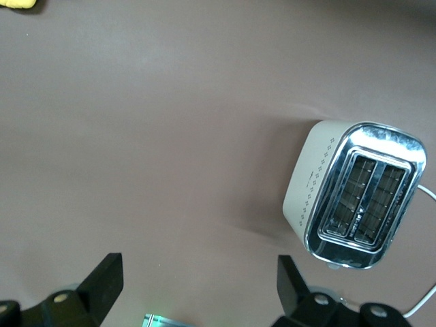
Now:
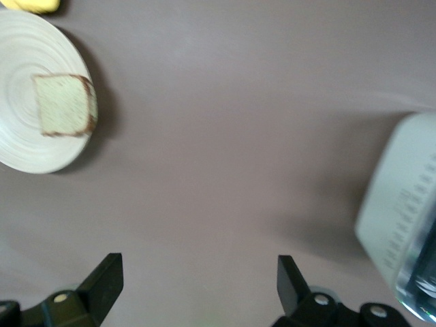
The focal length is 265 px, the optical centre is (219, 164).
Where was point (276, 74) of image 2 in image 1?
[224, 84]
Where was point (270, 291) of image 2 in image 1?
[215, 264]
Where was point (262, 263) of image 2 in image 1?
[209, 240]
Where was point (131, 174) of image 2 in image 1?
[95, 161]
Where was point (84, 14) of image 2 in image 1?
[60, 16]
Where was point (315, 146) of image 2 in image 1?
[252, 142]
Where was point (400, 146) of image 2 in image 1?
[311, 143]
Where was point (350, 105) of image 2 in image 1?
[278, 112]
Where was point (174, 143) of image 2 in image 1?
[137, 135]
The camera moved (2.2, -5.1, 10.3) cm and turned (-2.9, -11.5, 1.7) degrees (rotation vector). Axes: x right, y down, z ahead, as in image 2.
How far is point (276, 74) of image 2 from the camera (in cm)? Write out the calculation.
Same point in image 1: (224, 84)
Lens distortion: small
Without the rotation = (224, 84) rotated by (2.9, 11.5, -1.7) degrees = (276, 66)
Parallax in y = 66 - 74 = -8 px, too small to triangulate
Depth by eye ≈ 44.3 cm
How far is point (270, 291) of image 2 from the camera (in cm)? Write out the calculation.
Same point in image 1: (215, 264)
Lens distortion: small
Without the rotation = (215, 264) rotated by (2.9, 11.5, -1.7) degrees = (271, 250)
Parallax in y = 250 - 291 = -41 px
Pixels from centre = 250 - 164 = 86 px
Depth = (focal length · move down - pixels from centre · move ahead) / parallax = (265 · (-5.1) - 86 · 10.3) / (-41) = (-1351.5 - 885.8) / (-41) = -2237.3 / (-41) = 54.6 cm
